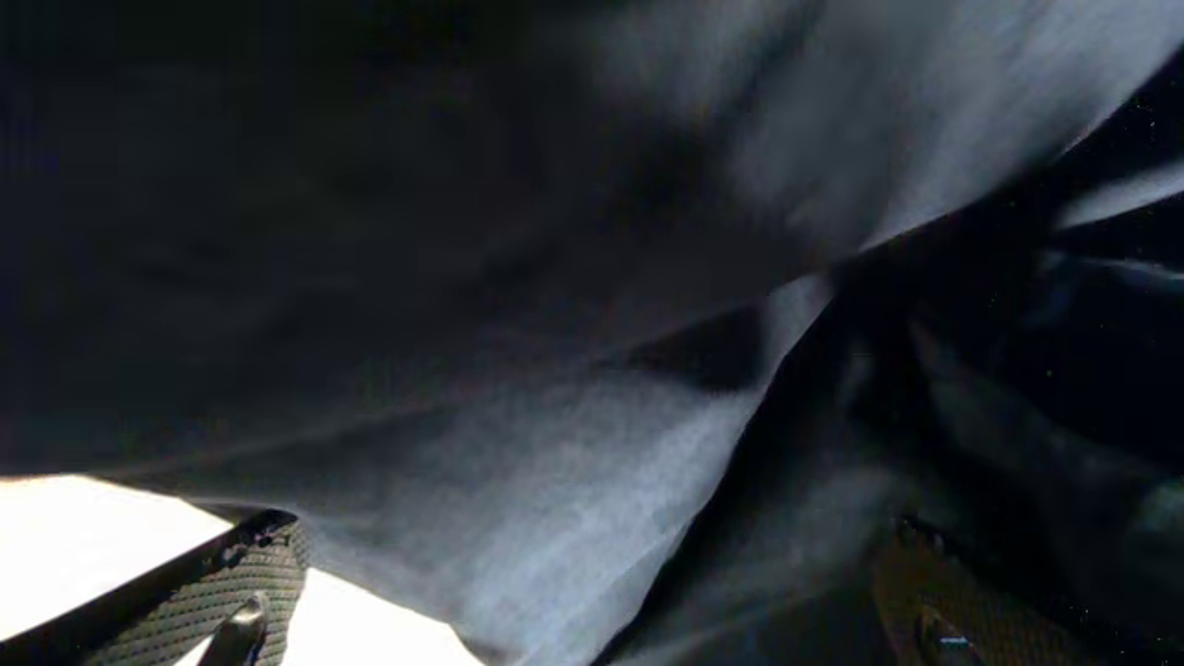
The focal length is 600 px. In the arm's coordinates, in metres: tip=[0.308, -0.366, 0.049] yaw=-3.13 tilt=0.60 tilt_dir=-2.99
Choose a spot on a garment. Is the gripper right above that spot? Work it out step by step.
Garment: pixel (430, 241)
Spot straight below the gripper: (535, 488)
Gap right in the picture ≈ -0.011 m
Gap up in the picture ≈ 0.045 m
Picture right, in the arm's axes = (cos(yaw), sin(yaw)) = (cos(-3.13), sin(-3.13)) = (-1.000, -0.012)
Picture up, in the arm's axes = (-sin(yaw), cos(yaw)) = (0.012, -1.000)
Move = gap right × picture right + gap up × picture up = -0.011 × (-1.000, -0.012) + 0.045 × (0.012, -1.000) = (0.012, -0.045) m
Target = tip + move = (0.308, -0.366) + (0.012, -0.045) = (0.320, -0.411) m
Distance to move = √(0.012² + (-0.045)²) = 0.047 m
Lined up (within 0.02 m)? 0.047 ≥ 0.02, so no
